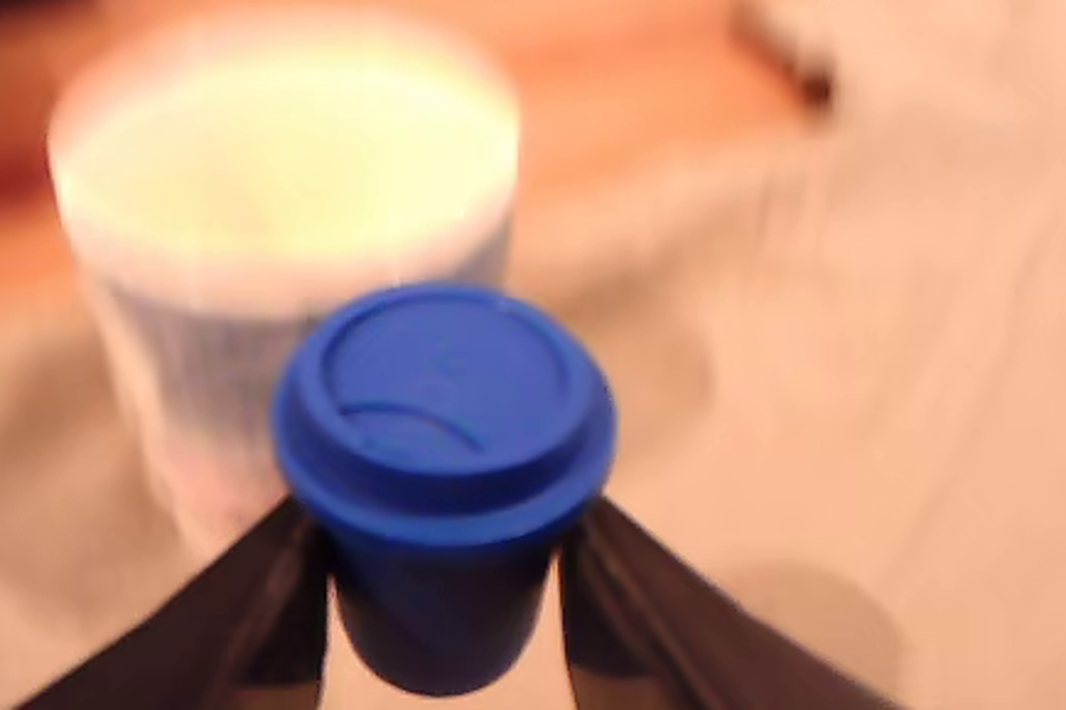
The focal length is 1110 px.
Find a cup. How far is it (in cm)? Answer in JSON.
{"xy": [268, 165], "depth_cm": 23.2}
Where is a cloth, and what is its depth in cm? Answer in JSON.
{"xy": [880, 332], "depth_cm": 27.3}
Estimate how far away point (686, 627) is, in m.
0.090
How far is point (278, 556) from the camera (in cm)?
10.6
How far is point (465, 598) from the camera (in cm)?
11.0
